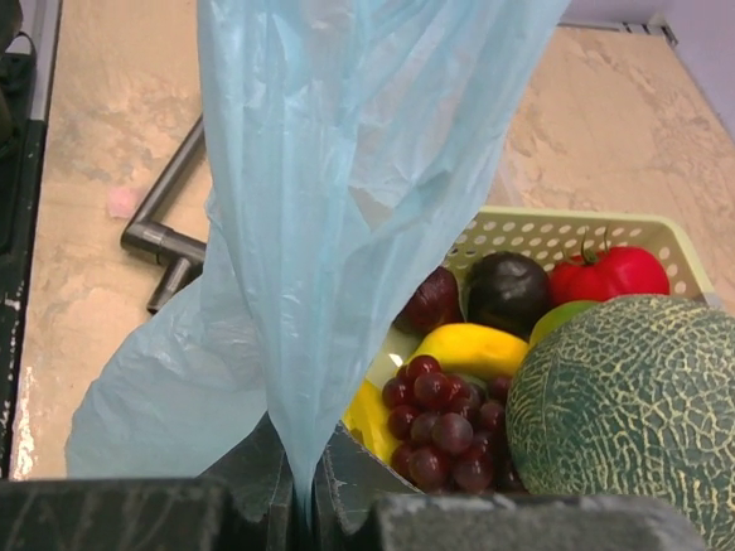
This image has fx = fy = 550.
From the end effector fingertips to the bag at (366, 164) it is 3.0 inches.
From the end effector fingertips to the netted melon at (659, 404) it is 5.6 inches.
